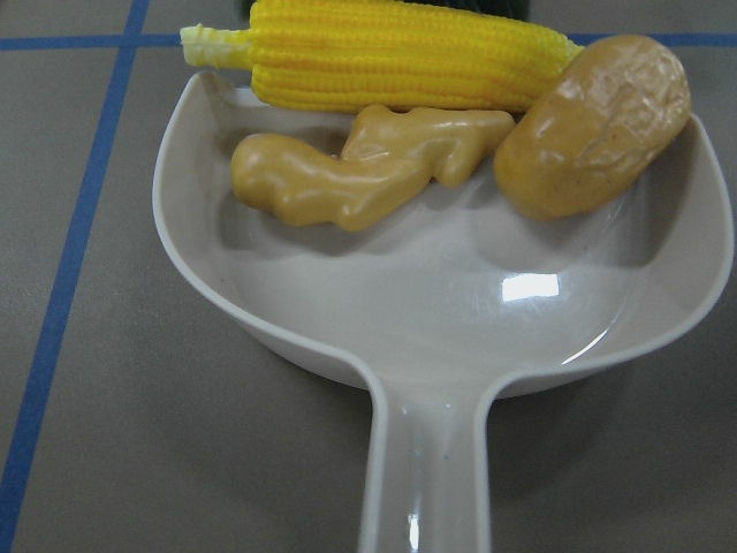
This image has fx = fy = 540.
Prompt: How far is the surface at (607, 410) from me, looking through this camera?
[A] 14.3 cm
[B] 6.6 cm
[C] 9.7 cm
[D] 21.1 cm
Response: [D]

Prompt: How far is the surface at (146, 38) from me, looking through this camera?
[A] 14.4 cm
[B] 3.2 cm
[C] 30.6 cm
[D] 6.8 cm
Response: [C]

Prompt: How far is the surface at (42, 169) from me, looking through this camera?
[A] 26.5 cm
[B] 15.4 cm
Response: [A]

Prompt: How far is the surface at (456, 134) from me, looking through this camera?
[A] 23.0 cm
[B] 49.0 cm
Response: [A]

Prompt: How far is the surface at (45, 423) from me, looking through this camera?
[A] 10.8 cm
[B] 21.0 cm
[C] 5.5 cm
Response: [B]

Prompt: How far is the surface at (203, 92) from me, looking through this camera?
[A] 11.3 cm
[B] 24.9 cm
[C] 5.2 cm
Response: [B]

